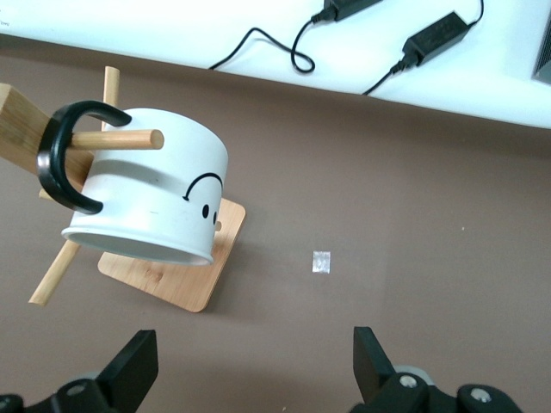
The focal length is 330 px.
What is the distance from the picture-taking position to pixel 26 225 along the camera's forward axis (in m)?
0.48

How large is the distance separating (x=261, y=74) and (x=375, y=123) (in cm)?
21.1

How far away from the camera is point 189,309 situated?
17.47 inches

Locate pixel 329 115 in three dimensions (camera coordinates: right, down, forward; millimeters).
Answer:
(83, -153, 540)

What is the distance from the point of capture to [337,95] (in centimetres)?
55.0

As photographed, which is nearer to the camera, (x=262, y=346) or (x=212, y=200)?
(x=212, y=200)

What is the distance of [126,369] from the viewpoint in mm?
120

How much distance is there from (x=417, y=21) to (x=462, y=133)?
0.24 m

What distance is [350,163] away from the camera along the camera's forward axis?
20.36 inches

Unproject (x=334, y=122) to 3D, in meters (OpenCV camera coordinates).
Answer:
(0.090, -0.141, 0.536)

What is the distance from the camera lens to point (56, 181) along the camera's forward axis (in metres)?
0.17

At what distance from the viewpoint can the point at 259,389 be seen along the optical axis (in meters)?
0.42

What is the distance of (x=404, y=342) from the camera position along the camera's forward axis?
444mm

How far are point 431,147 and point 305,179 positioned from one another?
21.0cm

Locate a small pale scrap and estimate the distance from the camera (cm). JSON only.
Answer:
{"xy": [320, 262], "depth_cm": 47.3}

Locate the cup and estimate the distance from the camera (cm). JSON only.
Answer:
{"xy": [155, 194], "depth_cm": 19.4}

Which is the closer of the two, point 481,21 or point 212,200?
point 212,200

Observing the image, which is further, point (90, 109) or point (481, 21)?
point (481, 21)

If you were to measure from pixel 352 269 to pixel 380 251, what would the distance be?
0.160 ft
